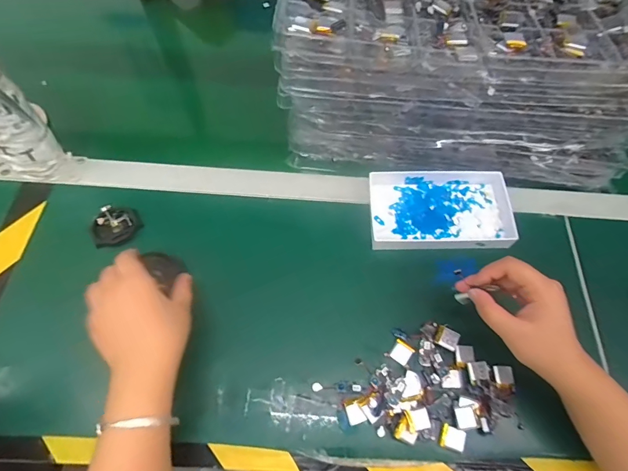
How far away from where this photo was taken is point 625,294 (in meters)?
0.419

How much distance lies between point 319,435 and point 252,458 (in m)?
0.066

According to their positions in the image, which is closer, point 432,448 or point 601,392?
point 601,392

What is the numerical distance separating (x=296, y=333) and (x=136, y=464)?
0.237 metres

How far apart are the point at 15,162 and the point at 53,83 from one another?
43.5cm

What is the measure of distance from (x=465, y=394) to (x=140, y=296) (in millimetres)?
336

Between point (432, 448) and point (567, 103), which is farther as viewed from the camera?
point (567, 103)

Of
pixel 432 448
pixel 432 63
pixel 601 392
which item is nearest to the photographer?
pixel 601 392

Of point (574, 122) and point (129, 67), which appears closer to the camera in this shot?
point (574, 122)

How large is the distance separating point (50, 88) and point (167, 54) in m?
0.234

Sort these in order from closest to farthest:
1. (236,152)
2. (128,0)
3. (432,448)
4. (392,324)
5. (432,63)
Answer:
(432,448)
(432,63)
(392,324)
(128,0)
(236,152)

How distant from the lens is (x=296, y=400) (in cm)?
39.0

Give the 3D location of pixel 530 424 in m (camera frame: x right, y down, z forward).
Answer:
(0.219, 0.191, 0.370)

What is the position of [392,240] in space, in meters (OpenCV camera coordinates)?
(0.097, 0.006, 0.465)

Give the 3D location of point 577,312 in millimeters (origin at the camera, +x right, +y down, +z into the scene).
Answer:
(346, 101, 476)

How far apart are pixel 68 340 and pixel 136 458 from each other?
0.656 ft

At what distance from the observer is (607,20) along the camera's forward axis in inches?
17.33

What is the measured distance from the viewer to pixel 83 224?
49.6 centimetres

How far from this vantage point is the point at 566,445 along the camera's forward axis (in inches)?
14.02

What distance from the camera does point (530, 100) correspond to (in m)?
0.418

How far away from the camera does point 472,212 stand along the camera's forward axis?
1.581 feet

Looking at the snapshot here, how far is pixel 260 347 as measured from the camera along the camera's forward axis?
0.516 meters

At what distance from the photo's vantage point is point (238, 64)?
2.876 feet
